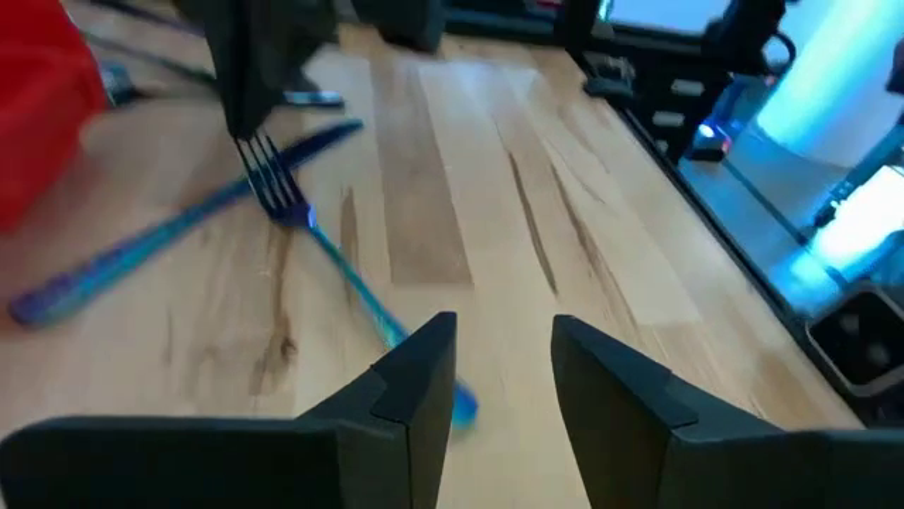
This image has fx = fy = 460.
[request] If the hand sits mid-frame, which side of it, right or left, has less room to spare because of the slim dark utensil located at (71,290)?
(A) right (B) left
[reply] B
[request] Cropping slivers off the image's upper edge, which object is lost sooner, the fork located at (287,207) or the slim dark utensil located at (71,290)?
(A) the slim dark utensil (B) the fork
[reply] B
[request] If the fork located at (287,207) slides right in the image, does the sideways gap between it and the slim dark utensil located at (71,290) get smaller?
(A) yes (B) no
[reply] B
